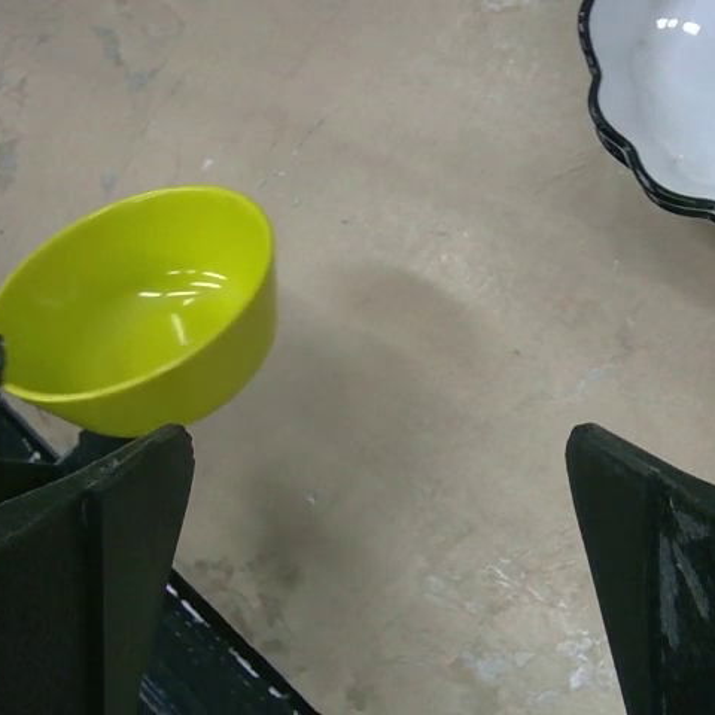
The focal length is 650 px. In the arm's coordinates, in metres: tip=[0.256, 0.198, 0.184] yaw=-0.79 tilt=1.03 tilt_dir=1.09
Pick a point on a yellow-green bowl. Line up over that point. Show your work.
Yellow-green bowl: pixel (134, 312)
Spot straight below the gripper: (550, 420)
Error right in the picture ≈ -0.152 m
Error up in the picture ≈ 0.047 m
Picture right, in the arm's axes = (cos(yaw), sin(yaw)) = (cos(-0.79), sin(-0.79)) = (0.704, -0.710)
Picture up, in the arm's axes = (-sin(yaw), cos(yaw)) = (0.710, 0.704)
Move = error right × picture right + error up × picture up = -0.152 × (0.704, -0.710) + 0.047 × (0.710, 0.704) = (-0.074, 0.141) m
Goal = tip + move = (0.256, 0.198) + (-0.074, 0.141) = (0.182, 0.339) m
Distance to move = √((-0.074)² + 0.141²) = 0.159 m
Lined up before moving (within 0.02 m)? 0.159 ≥ 0.02, so no
